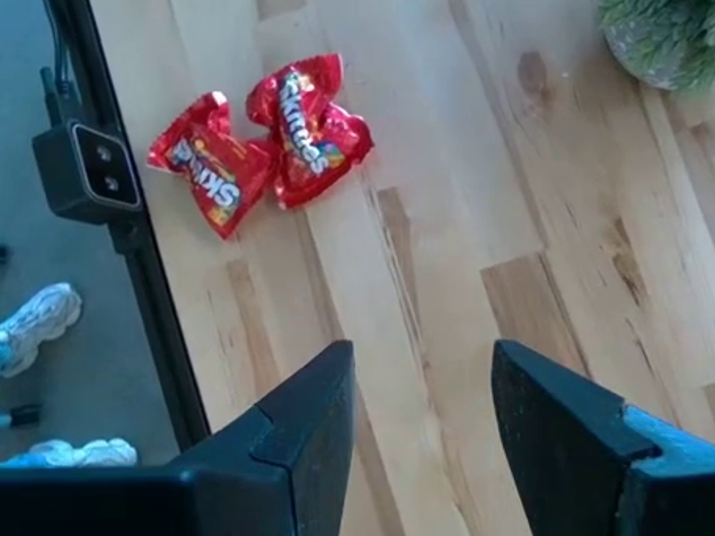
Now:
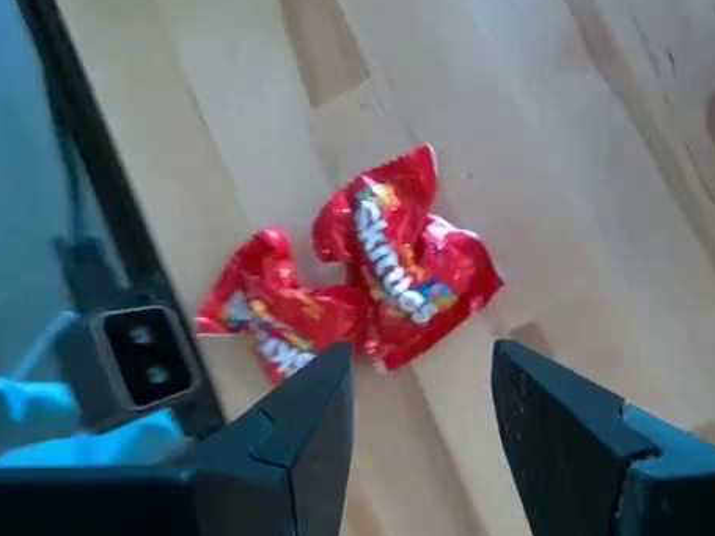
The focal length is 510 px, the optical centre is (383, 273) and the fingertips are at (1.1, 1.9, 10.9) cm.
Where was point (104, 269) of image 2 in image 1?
[76, 103]
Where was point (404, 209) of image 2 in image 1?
[315, 93]
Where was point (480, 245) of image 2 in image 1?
[364, 125]
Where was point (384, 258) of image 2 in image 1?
[296, 120]
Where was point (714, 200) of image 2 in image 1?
[516, 120]
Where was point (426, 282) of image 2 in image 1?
[323, 142]
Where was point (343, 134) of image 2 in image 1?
[279, 41]
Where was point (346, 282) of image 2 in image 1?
[267, 138]
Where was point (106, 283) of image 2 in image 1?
[77, 112]
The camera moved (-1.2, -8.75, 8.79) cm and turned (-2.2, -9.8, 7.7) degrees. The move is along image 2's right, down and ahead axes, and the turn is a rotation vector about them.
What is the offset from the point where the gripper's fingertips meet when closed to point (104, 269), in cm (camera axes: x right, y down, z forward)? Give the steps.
Match in image 1: (76, 103)
Lens distortion: small
Corrected for the turn = (76, 103) rotated by (2.2, 9.8, -7.7) degrees = (163, 131)
Parallax in y = 131 − 269 = -138 px
Pixels from centre = 131 − 273 = -142 px
Depth = (focal length × move down − pixels from centre × move ahead) / parallax = (510 × (-8.75) − (-142) × 8.79) / (-138) = (-4462.5 − (-1248.18)) / (-138) = -3214.32 / (-138) = 23.3 cm
Right of the camera ≈ -12.9 cm
Down from the camera ≈ -0.2 cm
From the fingertips = (right, down, depth) − fingertips = (-12.9, -0.2, 23.3) − (1.1, 1.9, 10.9) = (-14.0, -2.1, 12.4) cm
Between the fingers? no
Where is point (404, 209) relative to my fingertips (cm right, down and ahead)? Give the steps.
Match in image 1: (315, 93)
Lens distortion: small
Corrected for the turn = (315, 93) rotated by (2.2, 9.8, -7.7) degrees = (377, 78)
Parallax in y = 78 − 209 = -131 px
Pixels from centre = 78 − 273 = -195 px
Depth = (focal length × move down − pixels from centre × move ahead) / parallax = (510 × (-8.75) − (-195) × 8.79) / (-131) = (-4462.5 − (-1714.05)) / (-131) = -2748.45 / (-131) = 21.0 cm
Right of the camera = (x − centre x) × depth / focal length = (404 − 383) × 21.0 / 510 = 0.9 cm
Down from the camera = (y − centre y) × depth / focal length = (209 − 273) × 21.0 / 510 = -2.6 cm
From the fingertips = (right, down, depth) − fingertips = (0.9, -2.6, 21.0) − (1.1, 1.9, 10.9) = (-0.2, -4.5, 10.1) cm
Between the fingers? no
